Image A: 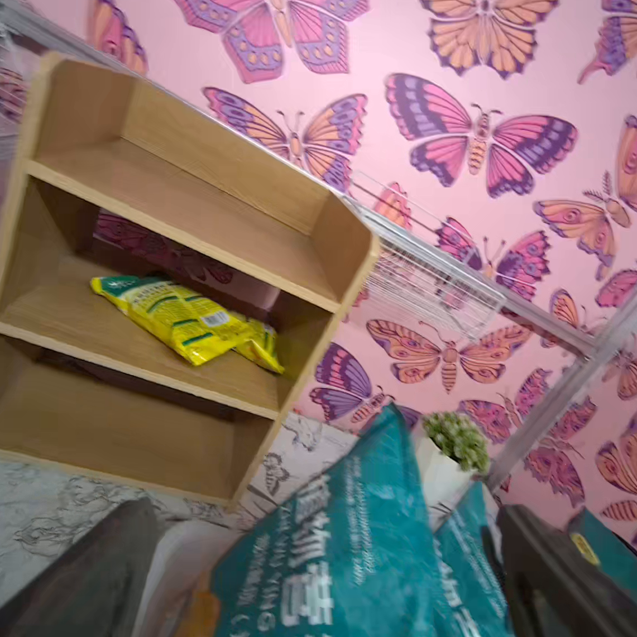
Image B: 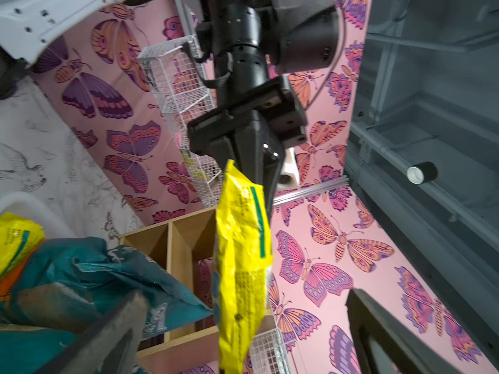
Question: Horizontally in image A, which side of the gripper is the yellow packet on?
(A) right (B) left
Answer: (B) left

